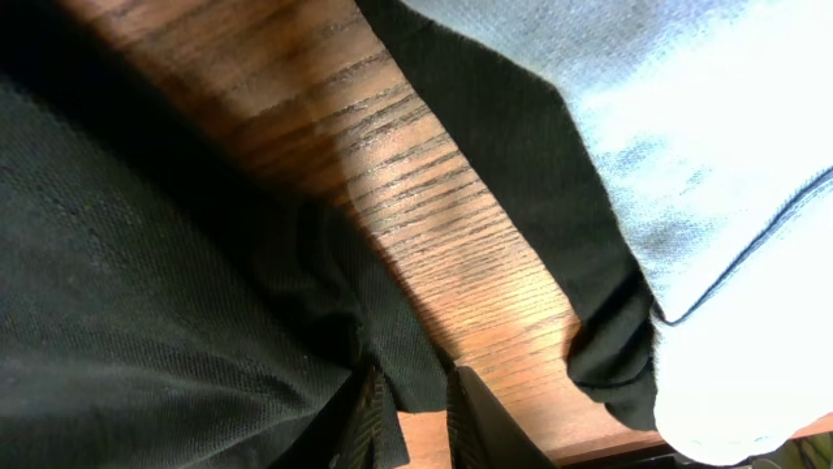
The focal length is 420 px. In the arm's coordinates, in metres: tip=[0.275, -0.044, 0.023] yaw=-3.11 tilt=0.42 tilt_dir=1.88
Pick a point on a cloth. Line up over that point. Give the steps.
Cloth: pixel (690, 80)
Where the gripper would land: (400, 290)
Gap right in the image ≈ 0.043 m
Gap up in the image ≈ 0.063 m
Image right, in the arm's axes = (cos(yaw), sin(yaw)) = (cos(-3.11), sin(-3.11)) = (-1.000, -0.032)
Image up, in the arm's axes = (-sin(yaw), cos(yaw)) = (0.032, -1.000)
Move = gap right × image right + gap up × image up = 0.043 × (-1.000, -0.032) + 0.063 × (0.032, -1.000) = (-0.041, -0.064) m
New position = tip + move = (0.275, -0.044) + (-0.041, -0.064) = (0.234, -0.108) m
Length of the move = √((-0.041)² + (-0.064)²) = 0.076 m
Already lined up (within 0.02 m)? 0.076 ≥ 0.02, so no
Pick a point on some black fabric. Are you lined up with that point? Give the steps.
Black fabric: pixel (499, 110)
Where the gripper would land: (400, 290)
Gap right in the image ≈ 0.019 m
Gap up in the image ≈ 0.051 m
Image right, in the arm's axes = (cos(yaw), sin(yaw)) = (cos(-3.11), sin(-3.11)) = (-1.000, -0.032)
Image up, in the arm's axes = (-sin(yaw), cos(yaw)) = (0.032, -1.000)
Move = gap right × image right + gap up × image up = 0.019 × (-1.000, -0.032) + 0.051 × (0.032, -1.000) = (-0.017, -0.052) m
New position = tip + move = (0.275, -0.044) + (-0.017, -0.052) = (0.258, -0.096) m
Length of the move = √((-0.017)² + (-0.052)²) = 0.055 m
Lined up (within 0.02 m)? 0.055 ≥ 0.02, so no
